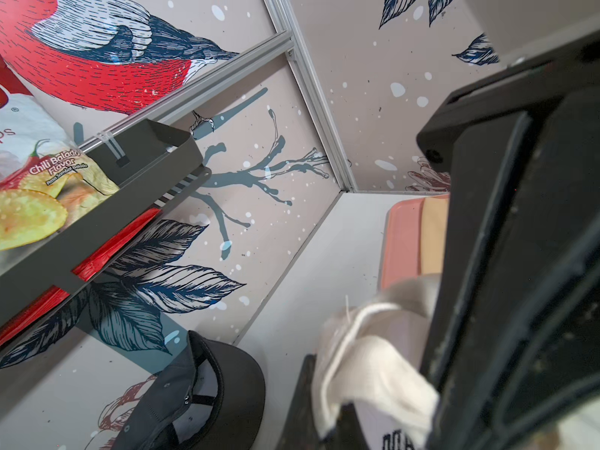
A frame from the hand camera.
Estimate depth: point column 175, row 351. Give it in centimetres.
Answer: 52.8 centimetres.
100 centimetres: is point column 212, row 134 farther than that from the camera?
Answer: No.
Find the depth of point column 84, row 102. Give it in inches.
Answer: 15.7 inches.
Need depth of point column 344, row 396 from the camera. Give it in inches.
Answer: 2.8 inches.
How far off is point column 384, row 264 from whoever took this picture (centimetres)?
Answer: 51.9 centimetres.
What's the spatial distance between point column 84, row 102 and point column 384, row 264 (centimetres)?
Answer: 57.3 centimetres.
